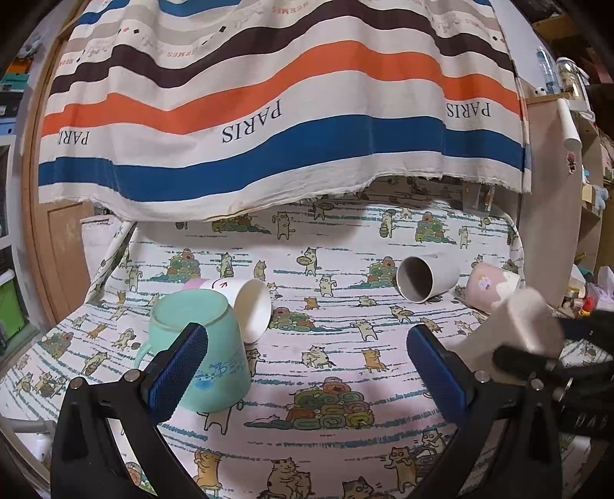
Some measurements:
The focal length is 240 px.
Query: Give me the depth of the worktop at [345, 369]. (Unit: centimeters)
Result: Somewhere near 23.0 cm.
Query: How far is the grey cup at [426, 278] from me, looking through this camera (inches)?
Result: Estimated at 15.9 in.
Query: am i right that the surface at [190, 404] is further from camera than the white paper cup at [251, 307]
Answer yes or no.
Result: No.
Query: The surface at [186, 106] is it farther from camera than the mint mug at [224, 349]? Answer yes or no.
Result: Yes.
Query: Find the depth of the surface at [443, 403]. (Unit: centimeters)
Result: Close to 6.6 cm.
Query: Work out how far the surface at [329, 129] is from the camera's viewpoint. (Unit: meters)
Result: Roughly 0.288 m.
